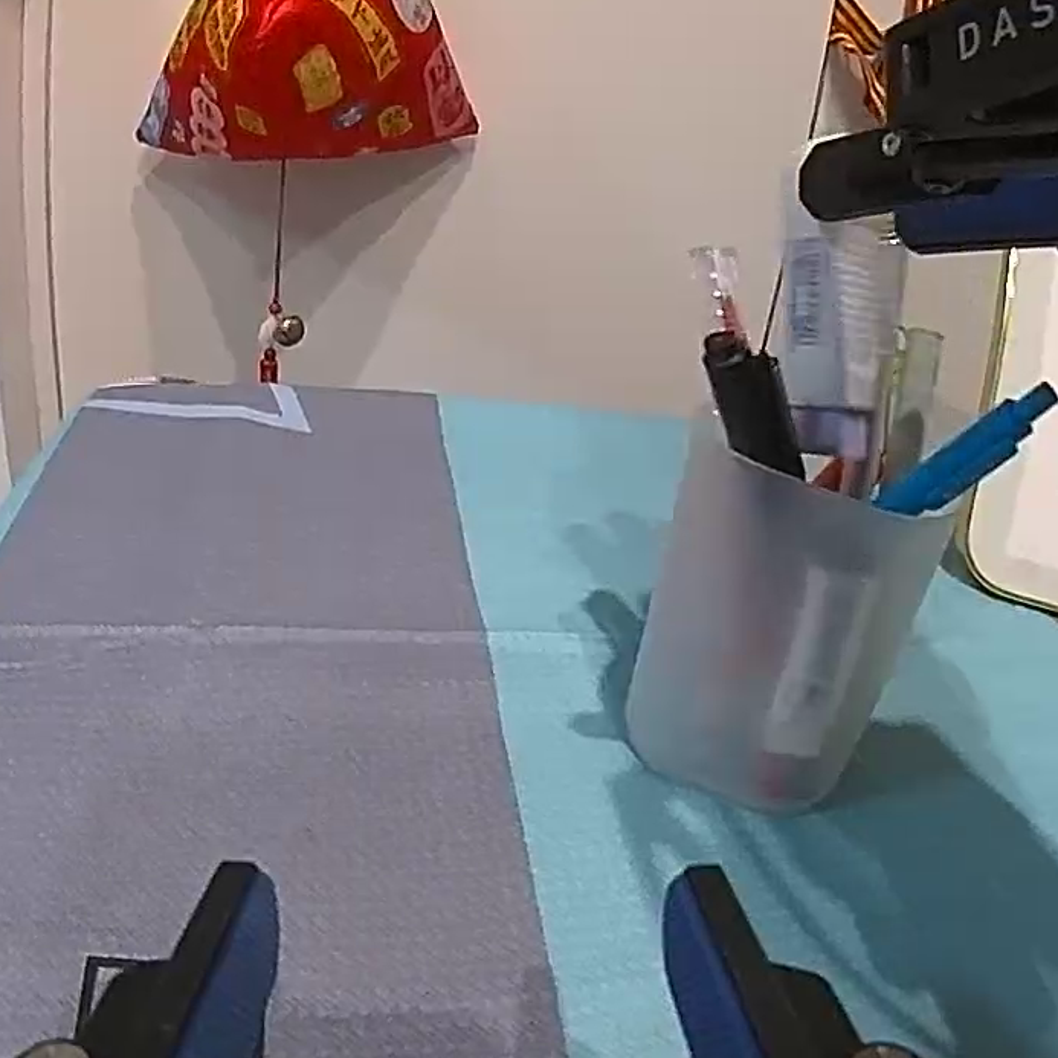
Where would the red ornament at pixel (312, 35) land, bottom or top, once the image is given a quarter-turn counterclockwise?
bottom
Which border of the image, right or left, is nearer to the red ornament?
left
